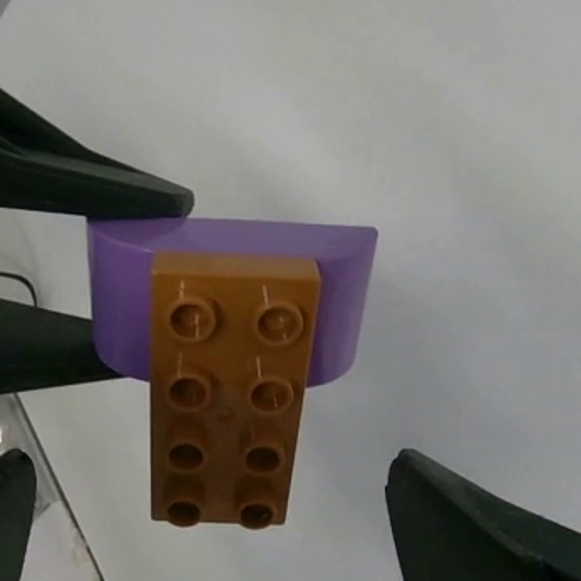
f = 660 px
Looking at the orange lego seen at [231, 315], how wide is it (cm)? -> 2.9 centimeters
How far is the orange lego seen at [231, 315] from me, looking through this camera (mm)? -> 116 millimeters
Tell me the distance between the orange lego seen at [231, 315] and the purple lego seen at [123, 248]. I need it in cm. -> 2.5 centimeters
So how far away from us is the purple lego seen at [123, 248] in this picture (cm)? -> 12.4 centimeters
